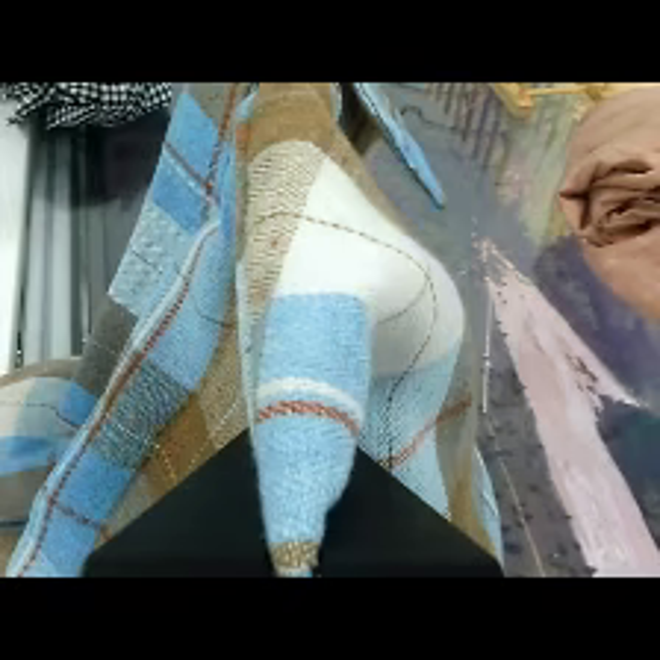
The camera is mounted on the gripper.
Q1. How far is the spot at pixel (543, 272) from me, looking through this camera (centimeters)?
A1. It's 58.9 centimeters away.

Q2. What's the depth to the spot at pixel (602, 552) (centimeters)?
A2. 39.9 centimeters or so.

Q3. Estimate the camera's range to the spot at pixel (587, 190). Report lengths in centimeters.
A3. The camera is 62.8 centimeters from the spot at pixel (587, 190).

